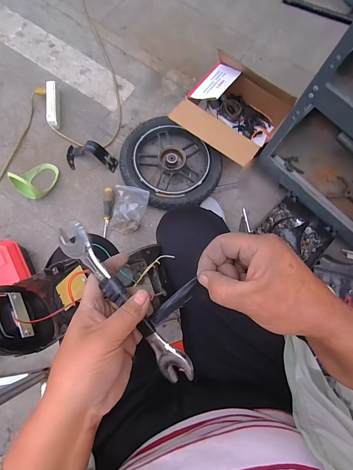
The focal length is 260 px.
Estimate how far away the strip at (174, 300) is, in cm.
26.0
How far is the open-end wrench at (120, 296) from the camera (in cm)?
27.0
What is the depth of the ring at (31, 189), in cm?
89.5
